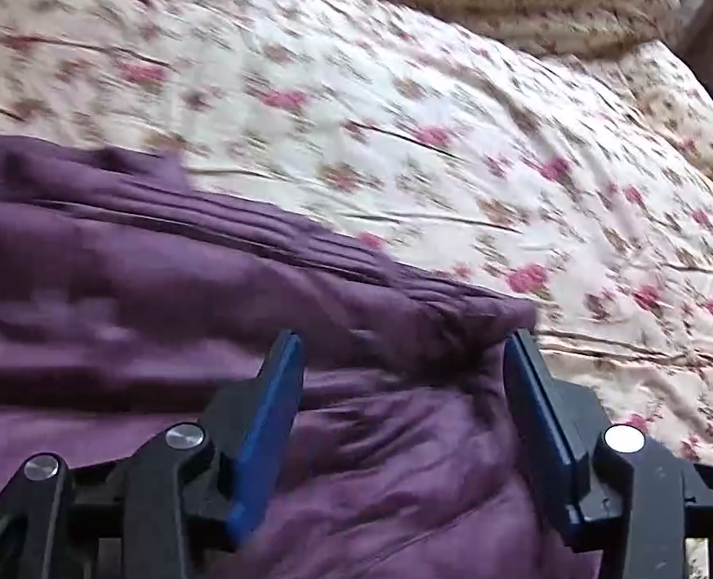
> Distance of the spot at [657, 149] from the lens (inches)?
18.0 in
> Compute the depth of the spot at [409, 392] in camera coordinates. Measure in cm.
17.1 cm
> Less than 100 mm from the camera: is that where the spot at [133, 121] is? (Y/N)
N
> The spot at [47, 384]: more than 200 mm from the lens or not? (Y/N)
N
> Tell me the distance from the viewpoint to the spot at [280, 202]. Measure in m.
0.262 m
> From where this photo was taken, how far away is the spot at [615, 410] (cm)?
23.9 cm
